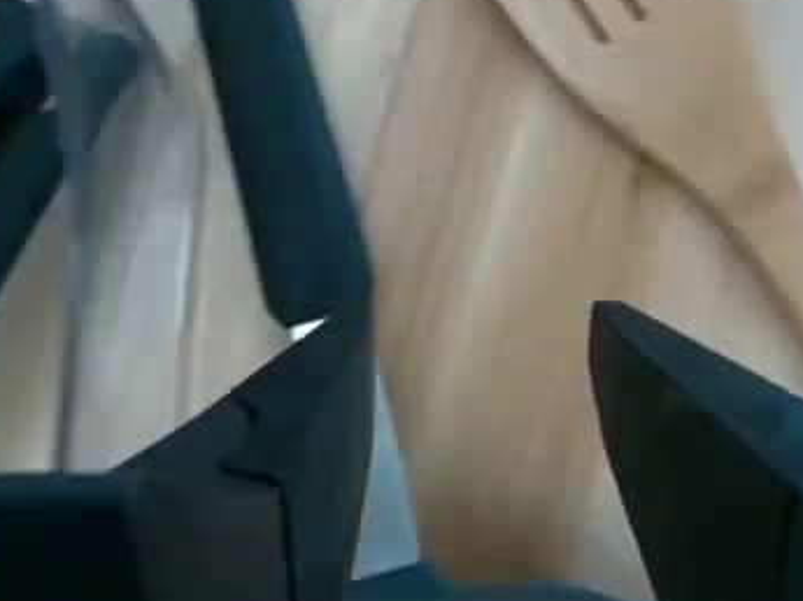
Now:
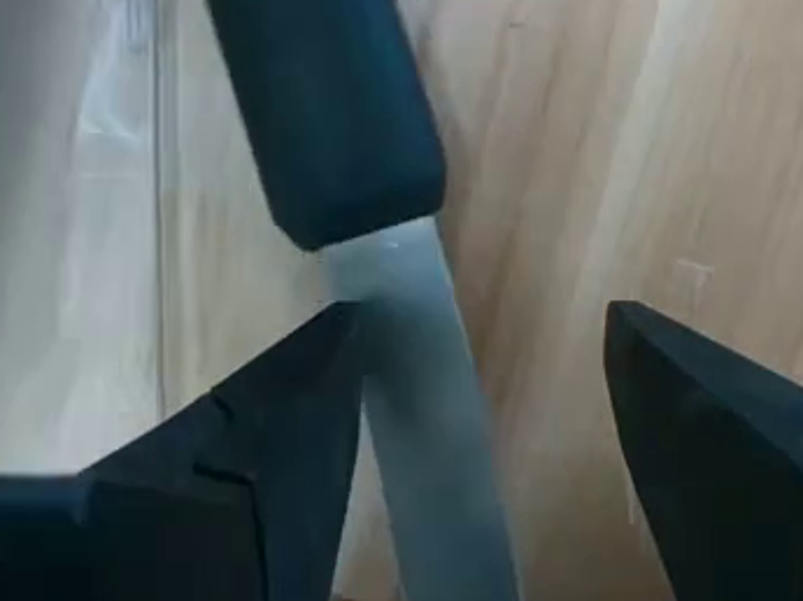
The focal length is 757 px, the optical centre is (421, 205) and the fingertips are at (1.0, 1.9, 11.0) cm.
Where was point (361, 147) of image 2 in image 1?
[322, 259]
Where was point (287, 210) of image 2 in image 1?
[275, 296]
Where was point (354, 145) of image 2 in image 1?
[317, 257]
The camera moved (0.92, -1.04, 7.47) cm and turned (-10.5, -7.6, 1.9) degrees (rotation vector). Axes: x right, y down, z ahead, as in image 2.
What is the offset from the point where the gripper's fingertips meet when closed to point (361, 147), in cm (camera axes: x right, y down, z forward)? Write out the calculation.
Same point in image 1: (322, 259)
Lens distortion: small
With the camera's turn undone = (322, 259) rotated by (10.5, 7.6, -1.9) degrees = (423, 121)
Disparity in x = 423 - 361 = 62 px
Pixels from centre = 423 - 421 = 2 px
Depth = (focal length · move right - pixels from centre · move ahead) / disparity = (757 · 0.92 - 2 · 7.47) / 62 = (696.44 - 14.94) / 62 = 681.5 / 62 = 11.0 cm
Right of the camera = (x - centre x) · depth / focal length = (361 - 421) · 11.0 / 757 = -0.9 cm
Down from the camera = (y - centre y) · depth / focal length = (147 - 205) · 11.0 / 757 = -0.8 cm
Offset = (right, down, depth) - fingertips = (-0.9, -0.8, 11.0) - (1.0, 1.9, 11.0) = (-1.9, -2.7, 0.0) cm
Is that point where the fingertips would close? no
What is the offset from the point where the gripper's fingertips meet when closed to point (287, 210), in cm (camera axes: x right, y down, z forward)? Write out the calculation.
Same point in image 1: (275, 296)
Lens distortion: small
With the camera's turn undone = (275, 296) rotated by (10.5, 7.6, -1.9) degrees = (379, 159)
Disparity in x = 379 - 287 = 92 px
Pixels from centre = 379 - 421 = -42 px
Depth = (focal length · move right - pixels from centre · move ahead) / disparity = (757 · 0.92 - (-42) · 7.47) / 92 = (696.44 - (-313.74)) / 92 = 1010.18 / 92 = 11.0 cm
Right of the camera = (x - centre x) · depth / focal length = (287 - 421) · 11.0 / 757 = -1.9 cm
Down from the camera = (y - centre y) · depth / focal length = (210 - 205) · 11.0 / 757 = 0.1 cm
Offset = (right, down, depth) - fingertips = (-1.9, 0.1, 11.0) - (1.0, 1.9, 11.0) = (-2.9, -1.8, 0.0) cm
Is that point where the fingertips would close? maybe
